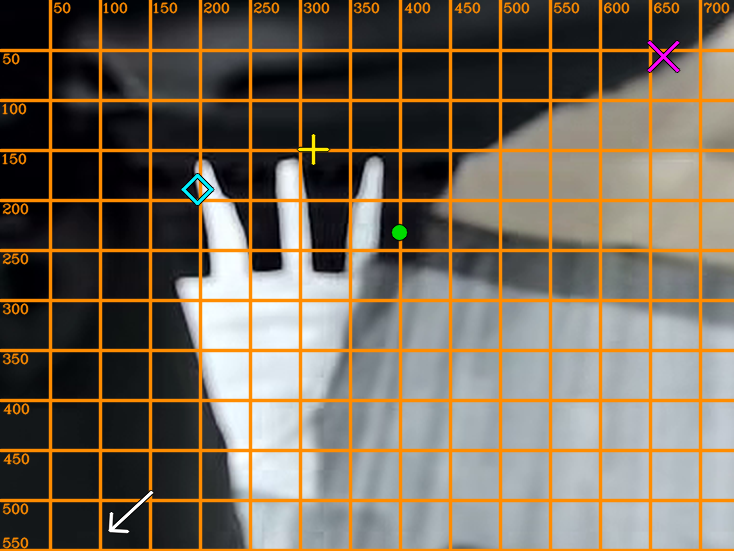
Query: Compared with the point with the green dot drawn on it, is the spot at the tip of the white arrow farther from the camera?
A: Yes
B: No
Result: B
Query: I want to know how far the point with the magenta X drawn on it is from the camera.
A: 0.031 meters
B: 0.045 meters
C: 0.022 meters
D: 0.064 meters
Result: D
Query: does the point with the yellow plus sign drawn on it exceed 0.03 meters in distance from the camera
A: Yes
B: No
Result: A
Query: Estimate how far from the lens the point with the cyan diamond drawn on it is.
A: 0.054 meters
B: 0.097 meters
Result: B
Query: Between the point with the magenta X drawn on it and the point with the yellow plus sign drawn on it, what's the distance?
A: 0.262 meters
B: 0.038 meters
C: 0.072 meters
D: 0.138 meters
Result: B
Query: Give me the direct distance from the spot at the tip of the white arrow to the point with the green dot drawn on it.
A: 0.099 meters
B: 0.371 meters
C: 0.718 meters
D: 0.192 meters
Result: A
